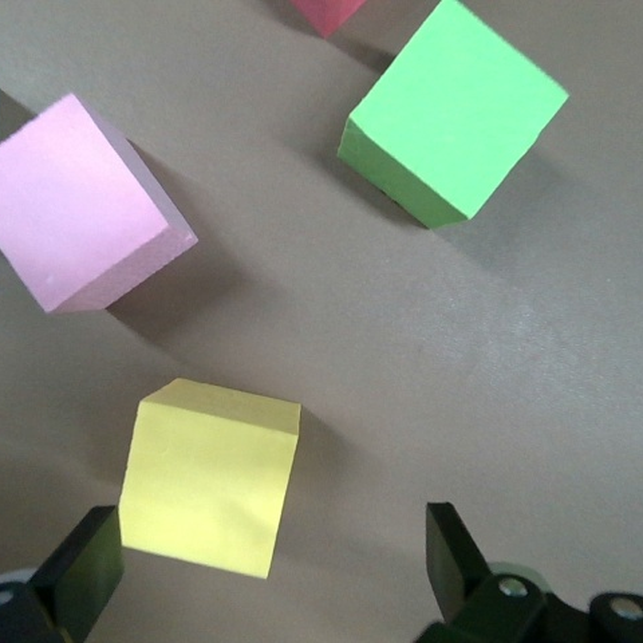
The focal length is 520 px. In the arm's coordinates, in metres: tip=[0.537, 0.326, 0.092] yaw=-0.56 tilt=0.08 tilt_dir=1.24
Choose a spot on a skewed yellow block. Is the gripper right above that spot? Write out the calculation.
Skewed yellow block: pixel (212, 452)
Going straight down, the gripper lands at: (281, 473)
Gap right in the image ≈ -0.027 m
Gap up in the image ≈ 0.009 m
Image right, in the arm's axes = (cos(yaw), sin(yaw)) = (cos(-0.56), sin(-0.56)) = (0.847, -0.531)
Image up, in the arm's axes = (-sin(yaw), cos(yaw)) = (0.531, 0.847)
Move = gap right × image right + gap up × image up = -0.027 × (0.847, -0.531) + 0.009 × (0.531, 0.847) = (-0.018, 0.022) m
Goal = tip + move = (0.537, 0.326) + (-0.018, 0.022) = (0.519, 0.348) m
Distance to move = √((-0.018)² + 0.022²) = 0.028 m
Lined up (within 0.02 m)? 0.028 ≥ 0.02, so no
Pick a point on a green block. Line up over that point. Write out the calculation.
Green block: pixel (461, 103)
Going straight down, the gripper lands at: (281, 473)
Gap right in the image ≈ 0.071 m
Gap up in the image ≈ 0.141 m
Image right, in the arm's axes = (cos(yaw), sin(yaw)) = (cos(-0.56), sin(-0.56)) = (0.847, -0.531)
Image up, in the arm's axes = (-sin(yaw), cos(yaw)) = (0.531, 0.847)
Move = gap right × image right + gap up × image up = 0.071 × (0.847, -0.531) + 0.141 × (0.531, 0.847) = (0.135, 0.082) m
Goal = tip + move = (0.537, 0.326) + (0.135, 0.082) = (0.672, 0.408) m
Distance to move = √(0.135² + 0.082²) = 0.158 m
Lined up already (within 0.02 m)? 0.158 ≥ 0.02, so no
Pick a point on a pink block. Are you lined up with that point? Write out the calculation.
Pink block: pixel (66, 197)
Going straight down, the gripper lands at: (281, 473)
Gap right in the image ≈ -0.080 m
Gap up in the image ≈ 0.108 m
Image right, in the arm's axes = (cos(yaw), sin(yaw)) = (cos(-0.56), sin(-0.56)) = (0.847, -0.531)
Image up, in the arm's axes = (-sin(yaw), cos(yaw)) = (0.531, 0.847)
Move = gap right × image right + gap up × image up = -0.080 × (0.847, -0.531) + 0.108 × (0.531, 0.847) = (-0.010, 0.134) m
Goal = tip + move = (0.537, 0.326) + (-0.010, 0.134) = (0.527, 0.460) m
Distance to move = √((-0.010)² + 0.134²) = 0.134 m
Lined up (within 0.02 m)? 0.134 ≥ 0.02, so no
